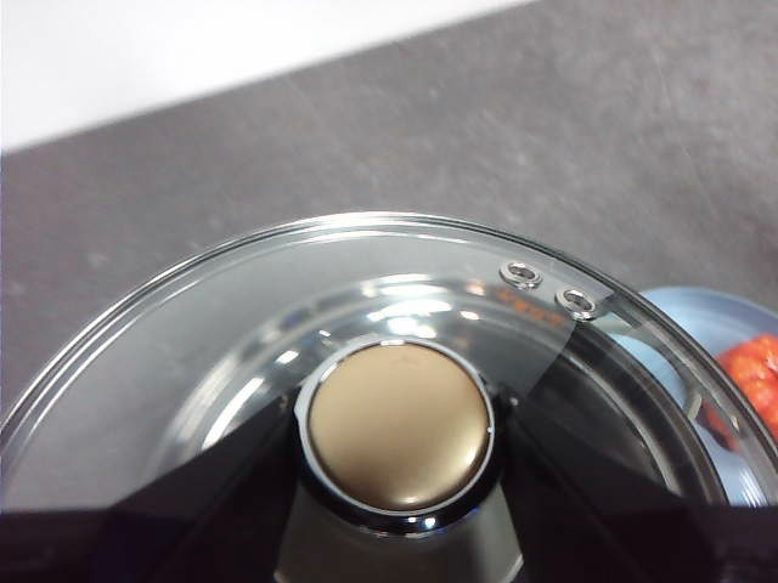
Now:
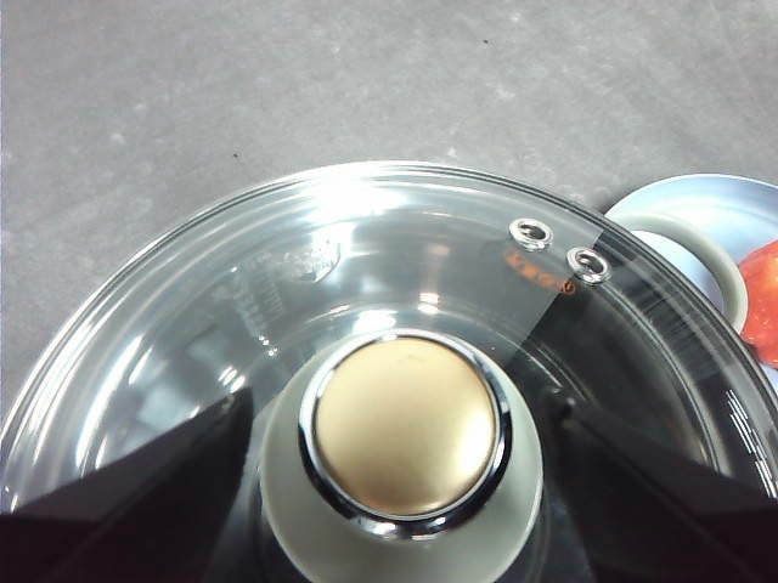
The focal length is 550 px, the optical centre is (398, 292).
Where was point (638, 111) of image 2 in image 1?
[625, 235]
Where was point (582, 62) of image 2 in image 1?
[577, 194]
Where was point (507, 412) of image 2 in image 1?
moved
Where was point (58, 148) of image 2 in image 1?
[143, 251]
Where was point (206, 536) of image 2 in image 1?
on the gripper
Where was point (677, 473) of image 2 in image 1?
on the gripper
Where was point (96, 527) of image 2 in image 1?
on the gripper
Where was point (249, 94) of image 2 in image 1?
[302, 212]
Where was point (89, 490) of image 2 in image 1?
on the gripper
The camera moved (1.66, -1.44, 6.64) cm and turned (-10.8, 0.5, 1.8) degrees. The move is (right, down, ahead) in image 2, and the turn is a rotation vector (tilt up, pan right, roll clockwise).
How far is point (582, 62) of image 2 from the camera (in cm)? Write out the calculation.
In image 1: (577, 194)
Lens distortion: small
Without the rotation = (577, 194) rotated by (10.8, -0.5, -1.8) degrees = (576, 76)
Disparity in y = 76 - 62 = 14 px
Pixels from centre = 76 - 292 = -216 px
Depth = (focal length * move down - pixels from centre * move ahead) / disparity = (550 * (-1.44) - (-216) * 6.64) / 14 = (-792 - (-1434.24)) / 14 = 642.24 / 14 = 45.9 cm
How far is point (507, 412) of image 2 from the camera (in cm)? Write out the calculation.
In image 1: it moved, so can't triangulate
Depth by eye: about 12.6 cm
